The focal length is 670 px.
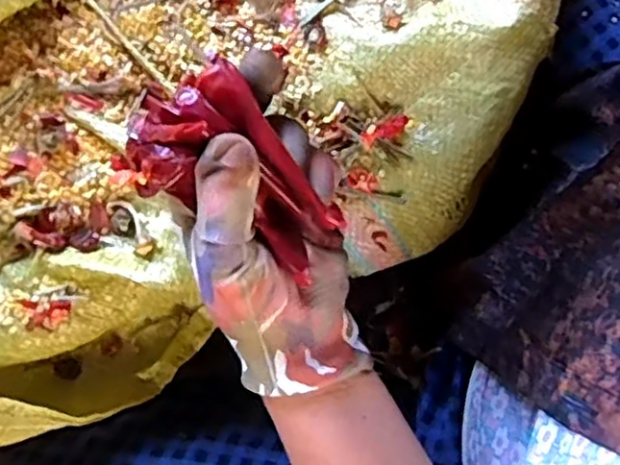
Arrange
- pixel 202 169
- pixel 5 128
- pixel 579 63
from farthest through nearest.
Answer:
pixel 579 63 → pixel 5 128 → pixel 202 169

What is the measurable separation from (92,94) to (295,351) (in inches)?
7.39

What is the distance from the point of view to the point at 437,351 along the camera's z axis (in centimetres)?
41.3

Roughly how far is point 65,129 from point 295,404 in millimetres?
198

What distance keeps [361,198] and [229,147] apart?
0.435ft

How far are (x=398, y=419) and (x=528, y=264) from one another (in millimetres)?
110

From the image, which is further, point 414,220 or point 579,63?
point 579,63

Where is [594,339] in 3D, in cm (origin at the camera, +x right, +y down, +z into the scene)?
(12.5, 4.7, 29.0)

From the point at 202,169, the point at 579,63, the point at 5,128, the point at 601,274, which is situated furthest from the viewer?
the point at 579,63

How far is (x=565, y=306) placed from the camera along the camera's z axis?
12.65 inches

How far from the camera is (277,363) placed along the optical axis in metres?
0.299

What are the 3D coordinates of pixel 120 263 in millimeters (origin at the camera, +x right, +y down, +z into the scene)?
(-100, 17, 359)

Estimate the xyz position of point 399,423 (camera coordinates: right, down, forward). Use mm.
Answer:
(44, 95, 330)

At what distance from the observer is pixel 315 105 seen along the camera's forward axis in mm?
378

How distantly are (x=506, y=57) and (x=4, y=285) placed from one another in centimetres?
30.7

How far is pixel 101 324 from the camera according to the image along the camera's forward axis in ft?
1.242

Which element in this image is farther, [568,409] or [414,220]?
[414,220]

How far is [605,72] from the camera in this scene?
44.2 cm

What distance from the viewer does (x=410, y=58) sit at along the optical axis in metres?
0.376

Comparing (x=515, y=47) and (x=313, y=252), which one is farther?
(x=515, y=47)

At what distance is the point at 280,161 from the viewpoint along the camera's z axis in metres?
0.271

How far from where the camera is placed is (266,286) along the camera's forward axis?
0.282 meters

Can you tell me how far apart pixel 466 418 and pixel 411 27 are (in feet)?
0.749
